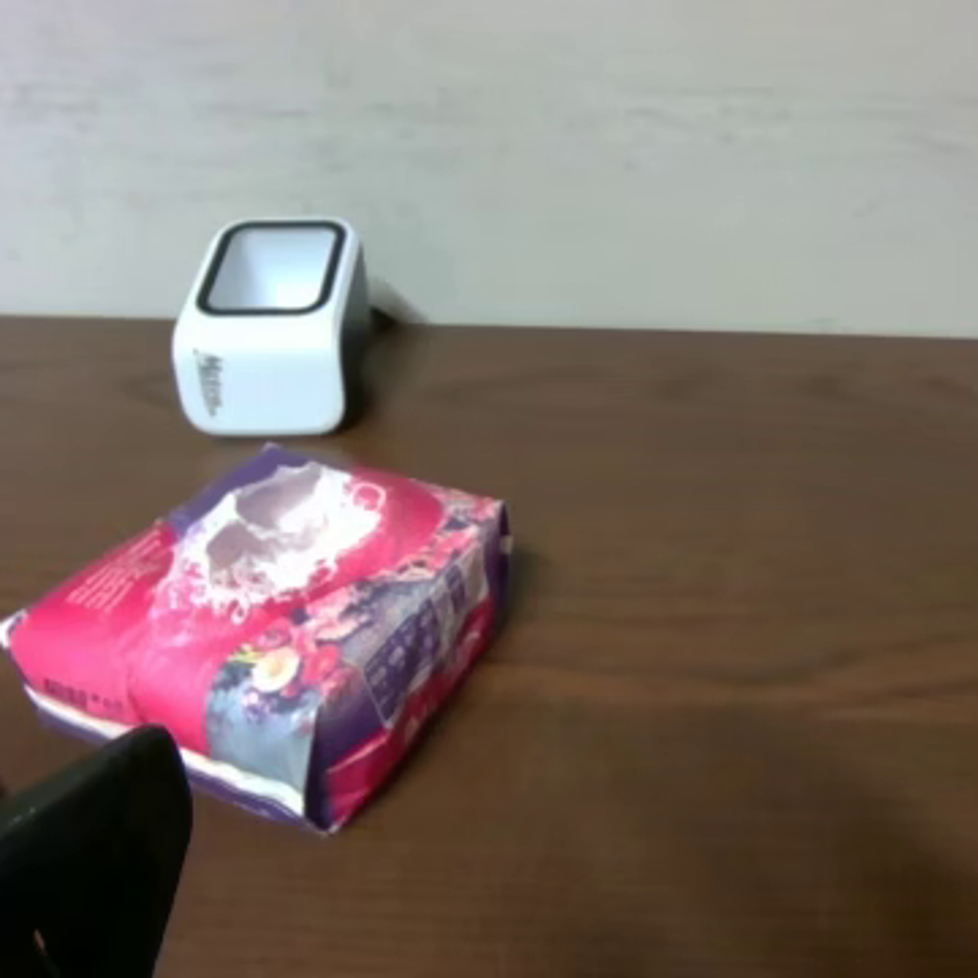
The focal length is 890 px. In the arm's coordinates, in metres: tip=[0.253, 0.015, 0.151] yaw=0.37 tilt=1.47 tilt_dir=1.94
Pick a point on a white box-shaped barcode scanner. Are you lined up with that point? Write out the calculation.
White box-shaped barcode scanner: pixel (264, 324)
Spot straight below the gripper: below the picture
Gap right in the picture ≈ -0.182 m
Gap up in the picture ≈ 0.365 m
Picture right, in the arm's axes = (cos(yaw), sin(yaw)) = (cos(0.37), sin(0.37)) = (0.932, 0.362)
Picture up, in the arm's axes = (-sin(yaw), cos(yaw)) = (-0.362, 0.932)
Move = gap right × picture right + gap up × picture up = -0.182 × (0.932, 0.362) + 0.365 × (-0.362, 0.932) = (-0.302, 0.274) m
Target = tip + move = (0.253, 0.015) + (-0.302, 0.274) = (-0.049, 0.289) m
Distance to move = √((-0.302)² + 0.274²) = 0.408 m
Lined up (within 0.02 m)? 0.408 ≥ 0.02, so no
